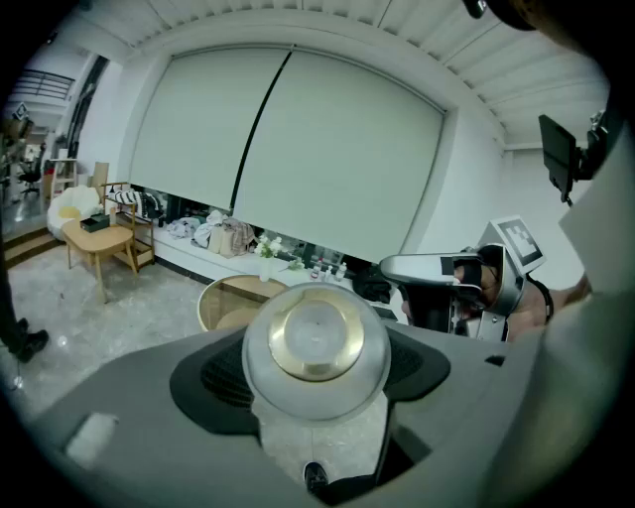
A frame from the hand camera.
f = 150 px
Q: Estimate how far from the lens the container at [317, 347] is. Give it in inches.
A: 2.9 in
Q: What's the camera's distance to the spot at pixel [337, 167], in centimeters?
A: 122.4 cm
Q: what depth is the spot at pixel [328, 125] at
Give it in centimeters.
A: 110.1 cm
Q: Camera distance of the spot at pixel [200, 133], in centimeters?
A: 103.2 cm
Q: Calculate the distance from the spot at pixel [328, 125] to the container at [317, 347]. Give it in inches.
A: 61.8 in
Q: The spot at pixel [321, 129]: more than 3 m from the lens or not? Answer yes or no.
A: no
